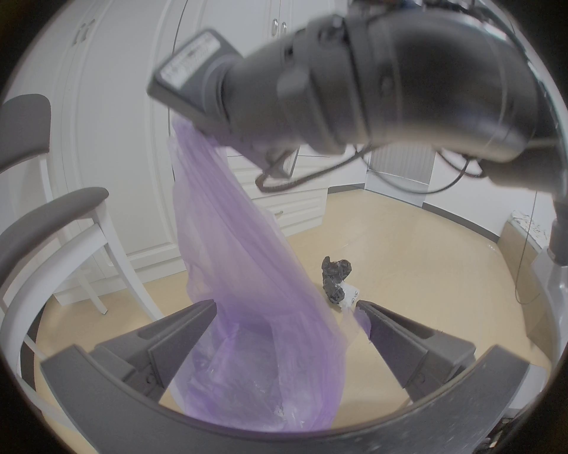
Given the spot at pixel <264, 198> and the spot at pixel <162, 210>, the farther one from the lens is the spot at pixel <264, 198>.
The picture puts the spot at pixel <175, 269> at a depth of 22.3in.
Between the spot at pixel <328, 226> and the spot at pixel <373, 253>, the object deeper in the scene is the spot at pixel <328, 226>.
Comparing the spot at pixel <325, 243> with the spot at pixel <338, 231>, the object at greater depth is the spot at pixel <338, 231>.
